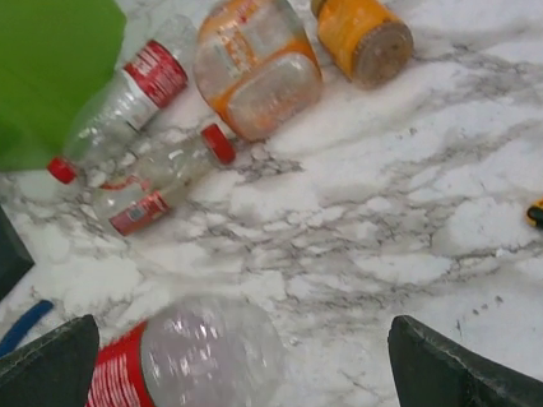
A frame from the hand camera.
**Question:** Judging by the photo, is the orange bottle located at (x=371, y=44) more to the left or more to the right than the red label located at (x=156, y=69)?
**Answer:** right

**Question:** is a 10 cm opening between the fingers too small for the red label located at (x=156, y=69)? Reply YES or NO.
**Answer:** NO

